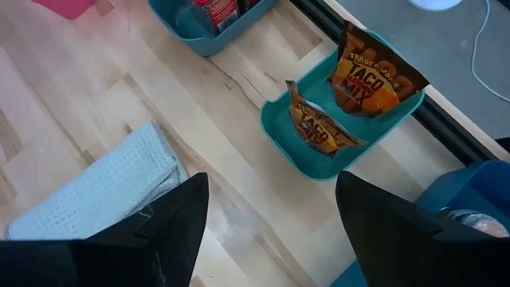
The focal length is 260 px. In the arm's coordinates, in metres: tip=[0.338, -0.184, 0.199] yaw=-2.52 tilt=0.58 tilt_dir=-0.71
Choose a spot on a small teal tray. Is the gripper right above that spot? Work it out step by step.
Small teal tray: pixel (296, 151)
Going straight down, the gripper lands at: (289, 192)
Offset right in the image ≈ 0.010 m
Offset up in the image ≈ 0.048 m
Image right, in the arm's axes = (cos(yaw), sin(yaw)) = (cos(-2.52), sin(-2.52)) = (-0.813, -0.582)
Image up, in the arm's axes = (-sin(yaw), cos(yaw)) = (0.582, -0.813)
Move = offset right × image right + offset up × image up = 0.010 × (-0.813, -0.582) + 0.048 × (0.582, -0.813) = (0.020, -0.045) m
New position = tip + move = (0.338, -0.184) + (0.020, -0.045) = (0.358, -0.229) m
Distance to move = √(0.020² + (-0.045)²) = 0.049 m
Lined up (within 0.02 m)? 0.049 ≥ 0.02, so no
